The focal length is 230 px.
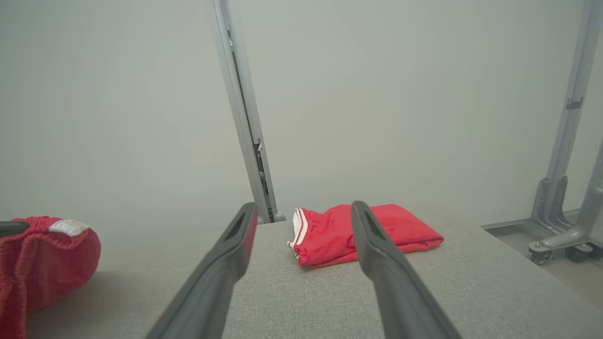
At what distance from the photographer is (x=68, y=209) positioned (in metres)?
0.719

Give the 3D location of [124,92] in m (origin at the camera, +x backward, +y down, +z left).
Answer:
(-0.616, -0.262, 0.479)

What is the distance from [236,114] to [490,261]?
0.644 meters

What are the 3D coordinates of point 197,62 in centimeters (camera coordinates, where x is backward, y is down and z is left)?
(-60.4, -33.2, 27.2)

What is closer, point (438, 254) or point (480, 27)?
point (438, 254)

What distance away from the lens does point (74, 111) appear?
62.1 centimetres

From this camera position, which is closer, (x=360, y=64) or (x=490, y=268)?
(x=490, y=268)

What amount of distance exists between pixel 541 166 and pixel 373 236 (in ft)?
3.502

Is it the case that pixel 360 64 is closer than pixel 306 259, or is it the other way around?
pixel 306 259

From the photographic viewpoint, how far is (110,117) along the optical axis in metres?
0.634

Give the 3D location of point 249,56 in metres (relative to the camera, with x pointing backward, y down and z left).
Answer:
(-0.613, -0.353, 0.137)

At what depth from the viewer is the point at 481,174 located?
0.773m

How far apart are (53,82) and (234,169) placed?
0.529 m

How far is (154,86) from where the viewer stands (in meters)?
0.616

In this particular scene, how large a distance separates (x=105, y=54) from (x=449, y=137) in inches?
39.48

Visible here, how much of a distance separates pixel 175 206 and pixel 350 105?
2.044 feet

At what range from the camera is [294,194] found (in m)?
0.765

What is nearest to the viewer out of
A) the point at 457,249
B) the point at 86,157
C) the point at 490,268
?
the point at 490,268

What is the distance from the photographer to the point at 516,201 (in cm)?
82.0

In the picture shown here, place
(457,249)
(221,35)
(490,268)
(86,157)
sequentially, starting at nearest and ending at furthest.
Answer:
(490,268) → (457,249) → (221,35) → (86,157)

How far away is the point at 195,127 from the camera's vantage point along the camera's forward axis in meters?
0.661

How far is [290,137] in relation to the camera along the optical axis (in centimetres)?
69.7

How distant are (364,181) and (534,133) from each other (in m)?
0.579
